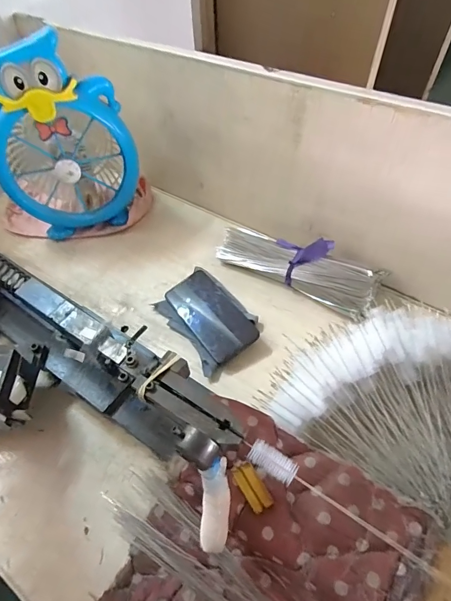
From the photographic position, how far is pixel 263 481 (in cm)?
39.0

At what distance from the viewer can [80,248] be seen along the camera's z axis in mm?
704

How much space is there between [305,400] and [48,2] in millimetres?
910

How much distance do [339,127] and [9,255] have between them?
2.040 ft

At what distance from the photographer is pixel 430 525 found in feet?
1.20

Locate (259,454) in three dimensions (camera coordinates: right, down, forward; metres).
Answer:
(0.029, 0.134, 0.321)

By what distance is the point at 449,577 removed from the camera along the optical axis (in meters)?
0.35

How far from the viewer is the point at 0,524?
435mm

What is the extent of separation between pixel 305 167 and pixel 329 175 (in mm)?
38

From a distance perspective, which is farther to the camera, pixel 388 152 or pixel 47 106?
pixel 47 106

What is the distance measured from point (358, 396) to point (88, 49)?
26.54 inches

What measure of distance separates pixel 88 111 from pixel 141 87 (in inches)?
4.70

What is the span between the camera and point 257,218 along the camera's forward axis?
2.253ft

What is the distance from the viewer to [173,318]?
592 millimetres

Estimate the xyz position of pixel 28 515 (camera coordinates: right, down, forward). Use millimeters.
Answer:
(-238, 260, 437)

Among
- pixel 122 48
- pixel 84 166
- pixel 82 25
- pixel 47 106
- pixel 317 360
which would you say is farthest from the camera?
pixel 82 25

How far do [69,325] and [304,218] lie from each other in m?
0.41

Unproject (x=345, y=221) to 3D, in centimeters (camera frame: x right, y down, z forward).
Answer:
(18.2, -11.9, 57.6)

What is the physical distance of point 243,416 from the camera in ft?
1.39

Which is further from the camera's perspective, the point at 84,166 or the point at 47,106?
the point at 84,166

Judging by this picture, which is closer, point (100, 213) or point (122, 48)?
point (122, 48)

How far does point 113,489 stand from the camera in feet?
1.48

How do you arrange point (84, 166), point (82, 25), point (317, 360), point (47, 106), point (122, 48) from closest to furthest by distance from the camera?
point (317, 360), point (47, 106), point (122, 48), point (84, 166), point (82, 25)
